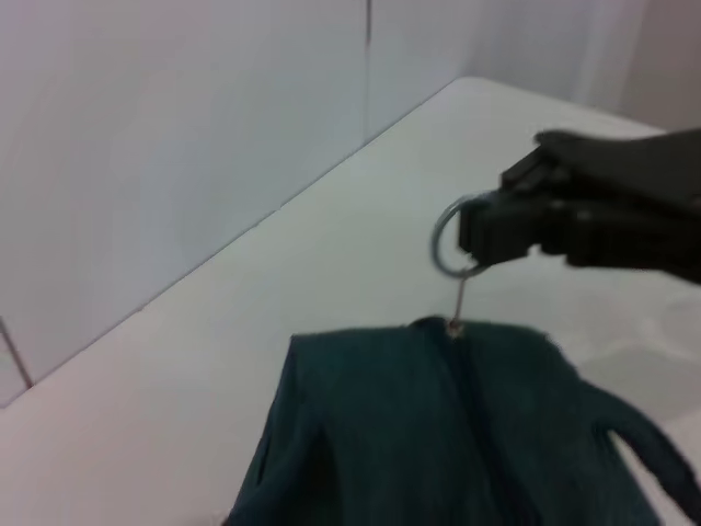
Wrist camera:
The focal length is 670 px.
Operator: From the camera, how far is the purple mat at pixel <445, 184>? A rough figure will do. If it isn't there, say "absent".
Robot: absent
